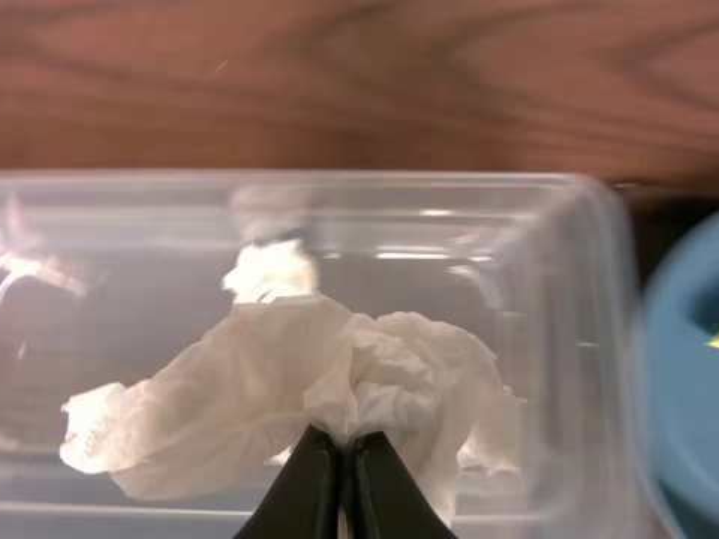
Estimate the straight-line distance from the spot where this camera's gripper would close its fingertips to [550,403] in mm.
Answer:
203

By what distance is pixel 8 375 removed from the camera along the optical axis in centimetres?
26.8

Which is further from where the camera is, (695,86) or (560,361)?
(695,86)

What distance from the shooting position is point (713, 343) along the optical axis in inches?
10.22

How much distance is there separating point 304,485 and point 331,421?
0.060ft

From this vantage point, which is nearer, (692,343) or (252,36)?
(692,343)

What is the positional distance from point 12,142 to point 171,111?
4.08 inches

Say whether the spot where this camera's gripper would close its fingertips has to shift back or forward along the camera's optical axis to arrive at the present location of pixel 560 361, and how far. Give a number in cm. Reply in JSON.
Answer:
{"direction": "forward", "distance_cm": 17.2}

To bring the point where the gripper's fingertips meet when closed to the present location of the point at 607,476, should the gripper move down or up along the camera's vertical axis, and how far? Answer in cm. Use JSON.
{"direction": "down", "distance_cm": 7.5}

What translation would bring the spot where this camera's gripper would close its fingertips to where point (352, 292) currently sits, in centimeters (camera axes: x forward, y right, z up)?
(17.9, 0.1, 2.1)

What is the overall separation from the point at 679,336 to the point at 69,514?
13.55 inches

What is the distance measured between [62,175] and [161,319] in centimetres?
11.2

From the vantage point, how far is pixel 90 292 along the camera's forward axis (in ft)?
0.904

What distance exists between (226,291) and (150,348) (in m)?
0.054

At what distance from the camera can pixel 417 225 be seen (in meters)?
0.281

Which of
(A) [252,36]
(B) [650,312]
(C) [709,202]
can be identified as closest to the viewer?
(B) [650,312]

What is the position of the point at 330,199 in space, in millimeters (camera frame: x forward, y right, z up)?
(284, -17, 41)

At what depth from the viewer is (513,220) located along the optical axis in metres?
0.280

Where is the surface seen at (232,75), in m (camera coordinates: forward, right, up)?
(0.302, -0.080, 0.122)

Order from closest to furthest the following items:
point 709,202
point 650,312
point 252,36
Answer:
point 650,312, point 709,202, point 252,36

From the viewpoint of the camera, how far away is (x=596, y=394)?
265 mm

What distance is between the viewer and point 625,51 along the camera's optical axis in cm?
29.9

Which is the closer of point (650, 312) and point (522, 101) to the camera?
point (650, 312)

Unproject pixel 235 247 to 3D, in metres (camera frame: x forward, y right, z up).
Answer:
(0.279, -0.072, 0.013)

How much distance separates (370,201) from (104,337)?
0.172 meters

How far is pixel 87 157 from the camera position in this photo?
293 millimetres

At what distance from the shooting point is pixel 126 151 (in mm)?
294
